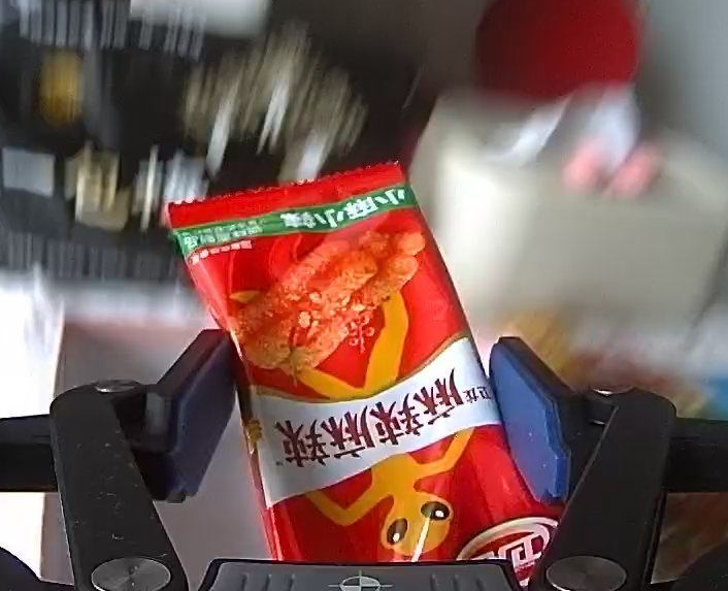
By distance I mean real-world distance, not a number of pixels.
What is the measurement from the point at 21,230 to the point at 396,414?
1.037 ft

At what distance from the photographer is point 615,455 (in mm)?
87

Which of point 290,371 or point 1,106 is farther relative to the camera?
point 1,106

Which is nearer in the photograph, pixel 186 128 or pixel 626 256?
pixel 186 128

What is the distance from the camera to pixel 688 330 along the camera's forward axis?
1.752ft

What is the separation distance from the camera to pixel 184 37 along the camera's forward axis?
364 millimetres

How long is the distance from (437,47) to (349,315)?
0.764 metres

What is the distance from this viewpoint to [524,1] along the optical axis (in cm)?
77.2

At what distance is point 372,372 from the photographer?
0.143 meters

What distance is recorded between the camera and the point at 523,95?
78.1 cm

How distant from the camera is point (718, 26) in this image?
0.986 metres

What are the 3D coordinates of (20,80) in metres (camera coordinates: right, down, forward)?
(-0.177, -0.105, 0.357)

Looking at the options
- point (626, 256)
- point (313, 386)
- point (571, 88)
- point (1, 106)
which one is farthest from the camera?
point (571, 88)

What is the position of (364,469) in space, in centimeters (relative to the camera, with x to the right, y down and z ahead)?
(0.0, 3.2, 13.7)

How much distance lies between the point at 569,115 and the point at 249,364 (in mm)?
409

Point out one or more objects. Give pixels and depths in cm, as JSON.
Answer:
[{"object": "red snack packet", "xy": [356, 363], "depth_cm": 14.4}]

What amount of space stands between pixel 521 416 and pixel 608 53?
2.241ft

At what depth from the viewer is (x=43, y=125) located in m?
0.371
